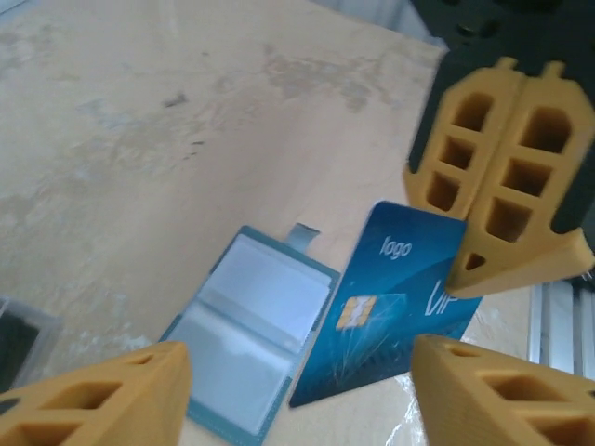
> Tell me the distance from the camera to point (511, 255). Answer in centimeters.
9.4cm.
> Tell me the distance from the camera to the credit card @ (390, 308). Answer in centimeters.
9.5cm.
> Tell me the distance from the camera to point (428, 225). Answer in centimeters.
8.9cm.
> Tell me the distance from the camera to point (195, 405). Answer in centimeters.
25.9cm.
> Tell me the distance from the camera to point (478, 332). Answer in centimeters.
32.1cm.
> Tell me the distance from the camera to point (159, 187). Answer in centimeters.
36.2cm.
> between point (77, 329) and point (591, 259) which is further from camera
Point (77, 329).
